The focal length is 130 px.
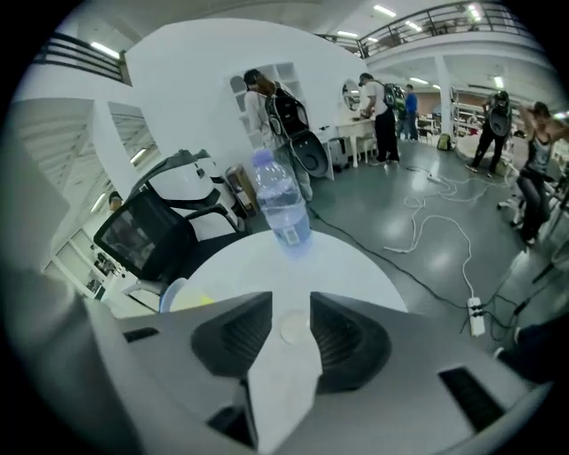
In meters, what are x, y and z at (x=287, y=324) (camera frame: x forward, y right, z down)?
(0.174, -0.005, 0.150)

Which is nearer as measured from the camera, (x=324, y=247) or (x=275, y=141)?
(x=324, y=247)

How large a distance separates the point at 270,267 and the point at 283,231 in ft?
0.32

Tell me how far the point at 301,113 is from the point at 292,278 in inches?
51.77

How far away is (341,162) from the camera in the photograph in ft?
6.54

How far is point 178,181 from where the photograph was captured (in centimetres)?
71.3

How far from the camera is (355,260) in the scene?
22.2 cm

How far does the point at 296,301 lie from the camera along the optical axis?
19.8 centimetres

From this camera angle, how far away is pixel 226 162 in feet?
5.75

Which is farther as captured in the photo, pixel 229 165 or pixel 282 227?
pixel 229 165

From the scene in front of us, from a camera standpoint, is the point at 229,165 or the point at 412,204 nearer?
the point at 412,204

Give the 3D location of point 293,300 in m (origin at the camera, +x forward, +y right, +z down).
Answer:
(0.200, 0.005, 0.123)

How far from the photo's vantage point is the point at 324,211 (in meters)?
1.45

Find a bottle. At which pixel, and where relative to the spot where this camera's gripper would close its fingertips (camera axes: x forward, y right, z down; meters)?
[280,208], offset (0.075, -0.007, -0.076)

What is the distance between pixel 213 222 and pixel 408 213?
171.8 centimetres

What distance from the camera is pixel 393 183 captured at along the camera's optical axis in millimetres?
1446

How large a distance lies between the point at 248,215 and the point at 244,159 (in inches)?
34.29

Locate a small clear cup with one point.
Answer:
(292, 327)

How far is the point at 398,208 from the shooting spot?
1.12 meters
